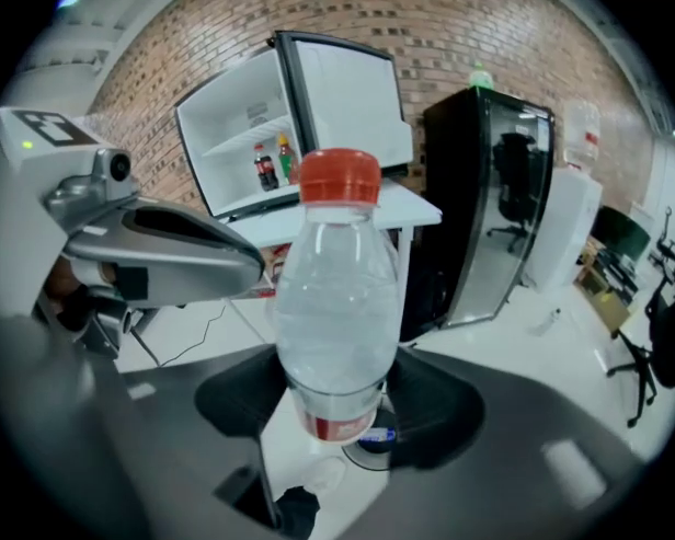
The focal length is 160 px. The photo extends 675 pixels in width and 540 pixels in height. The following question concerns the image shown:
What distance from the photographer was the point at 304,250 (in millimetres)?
61

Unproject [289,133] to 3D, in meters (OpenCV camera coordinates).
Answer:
(-0.176, -0.510, 0.495)

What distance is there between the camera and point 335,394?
63 millimetres

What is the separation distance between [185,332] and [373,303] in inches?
72.24

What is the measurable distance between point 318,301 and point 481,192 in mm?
606

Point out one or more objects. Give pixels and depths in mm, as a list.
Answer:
- bottle (335, 301): 55 mm

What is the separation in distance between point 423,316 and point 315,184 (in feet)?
2.67

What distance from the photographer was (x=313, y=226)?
61 millimetres

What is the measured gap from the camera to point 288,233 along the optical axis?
12.67 inches

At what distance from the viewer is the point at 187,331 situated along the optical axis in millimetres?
1134

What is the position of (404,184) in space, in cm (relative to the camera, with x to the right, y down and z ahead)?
(35.1, -44.3, 76.6)

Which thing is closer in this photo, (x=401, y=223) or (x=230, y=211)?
(x=401, y=223)

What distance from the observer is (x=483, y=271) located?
55.2cm

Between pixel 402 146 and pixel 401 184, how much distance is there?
1.119 feet

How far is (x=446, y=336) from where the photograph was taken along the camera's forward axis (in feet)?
2.52

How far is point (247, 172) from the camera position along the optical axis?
1.937 feet

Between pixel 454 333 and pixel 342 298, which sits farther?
pixel 454 333

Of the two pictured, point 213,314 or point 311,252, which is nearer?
point 311,252
